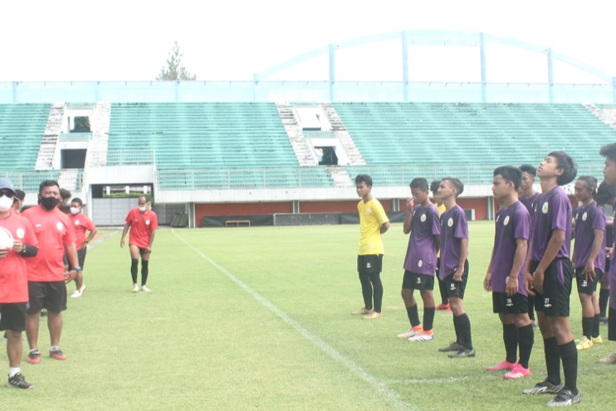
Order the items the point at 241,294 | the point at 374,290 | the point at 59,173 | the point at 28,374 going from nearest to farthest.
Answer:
1. the point at 28,374
2. the point at 374,290
3. the point at 241,294
4. the point at 59,173

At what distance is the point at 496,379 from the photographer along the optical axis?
22.2 feet

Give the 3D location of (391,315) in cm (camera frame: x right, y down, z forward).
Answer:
(114, 151, 1060)

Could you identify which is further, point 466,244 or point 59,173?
point 59,173

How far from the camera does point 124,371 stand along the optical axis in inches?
292

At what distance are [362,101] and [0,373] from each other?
4627 centimetres

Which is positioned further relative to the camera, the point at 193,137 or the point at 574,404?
the point at 193,137

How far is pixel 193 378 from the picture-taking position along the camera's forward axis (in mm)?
7047

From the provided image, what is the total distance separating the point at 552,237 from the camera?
19.6 feet

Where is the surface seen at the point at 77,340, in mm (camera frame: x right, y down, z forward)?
(-2752, 1605, 9299)

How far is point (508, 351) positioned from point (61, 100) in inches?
1816

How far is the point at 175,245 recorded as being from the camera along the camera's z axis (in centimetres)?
2686

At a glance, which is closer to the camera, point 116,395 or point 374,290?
point 116,395

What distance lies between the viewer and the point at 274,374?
714 cm

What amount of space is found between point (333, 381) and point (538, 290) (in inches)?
77.6

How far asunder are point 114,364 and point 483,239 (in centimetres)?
1952

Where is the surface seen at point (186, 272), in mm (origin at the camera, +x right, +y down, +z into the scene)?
(-2681, 1480, 17118)

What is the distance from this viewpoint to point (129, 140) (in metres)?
45.5

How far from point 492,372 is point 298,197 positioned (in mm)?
35123

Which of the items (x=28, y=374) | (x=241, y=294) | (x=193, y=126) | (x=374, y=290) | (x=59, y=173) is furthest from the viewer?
(x=193, y=126)

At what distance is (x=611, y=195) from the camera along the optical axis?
847 centimetres

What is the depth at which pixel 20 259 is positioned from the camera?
22.3 feet

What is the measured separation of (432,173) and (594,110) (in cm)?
1704
